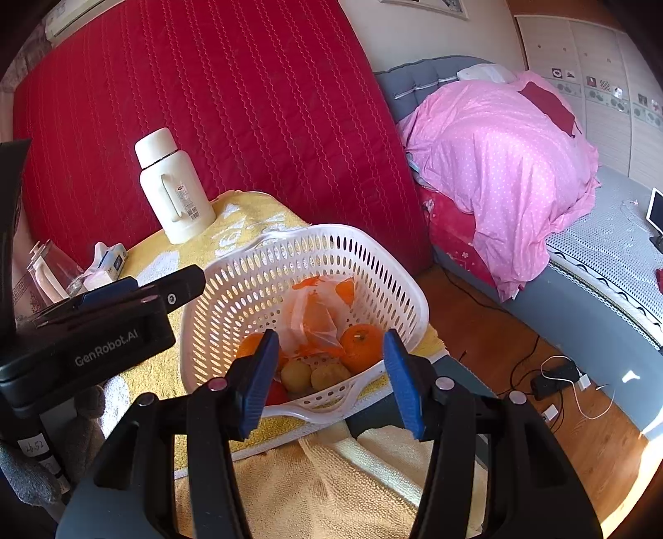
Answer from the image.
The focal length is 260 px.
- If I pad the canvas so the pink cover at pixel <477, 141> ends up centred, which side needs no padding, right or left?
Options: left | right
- left
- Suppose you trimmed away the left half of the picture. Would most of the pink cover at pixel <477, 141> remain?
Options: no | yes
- yes
